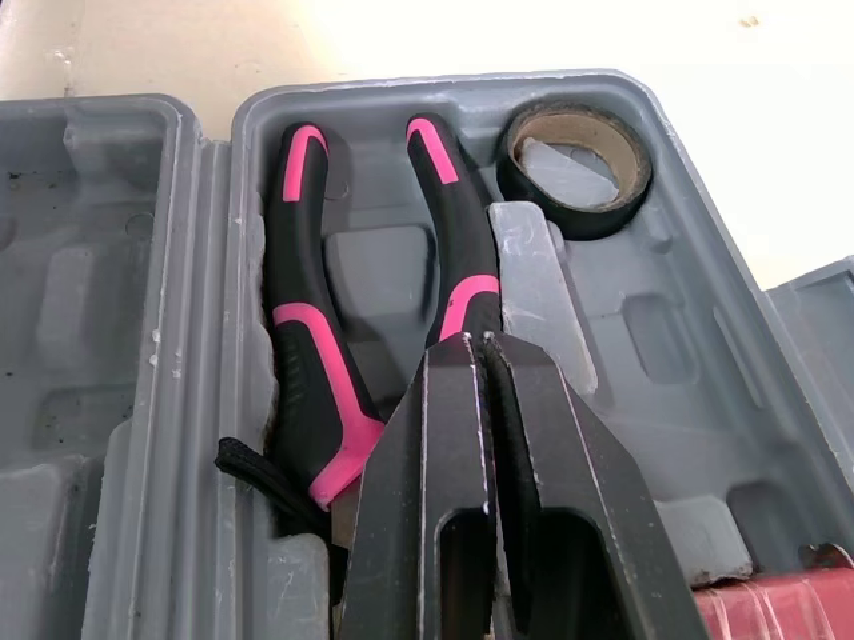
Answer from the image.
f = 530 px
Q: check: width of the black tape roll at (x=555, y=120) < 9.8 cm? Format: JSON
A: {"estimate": true}
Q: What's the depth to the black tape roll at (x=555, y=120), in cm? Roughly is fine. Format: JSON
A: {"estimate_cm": 15}
